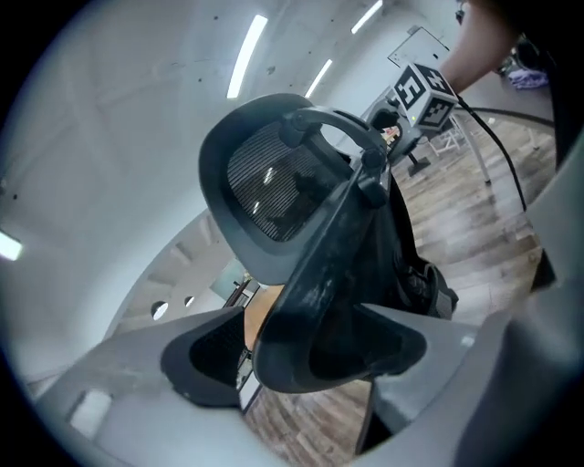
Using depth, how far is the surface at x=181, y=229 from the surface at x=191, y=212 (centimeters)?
Looks like 30 cm.
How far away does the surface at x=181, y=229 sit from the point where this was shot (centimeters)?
I'd estimate 169 cm.
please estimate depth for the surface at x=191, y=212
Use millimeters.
The surface at x=191, y=212 sits about 1838 mm away.
